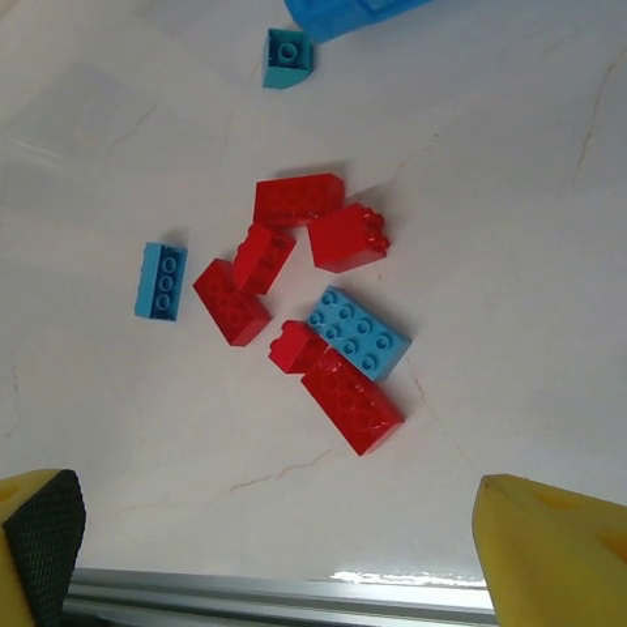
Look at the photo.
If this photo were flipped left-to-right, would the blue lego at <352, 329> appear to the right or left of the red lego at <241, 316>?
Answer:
left
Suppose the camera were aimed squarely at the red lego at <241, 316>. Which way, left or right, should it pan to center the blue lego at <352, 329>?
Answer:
right
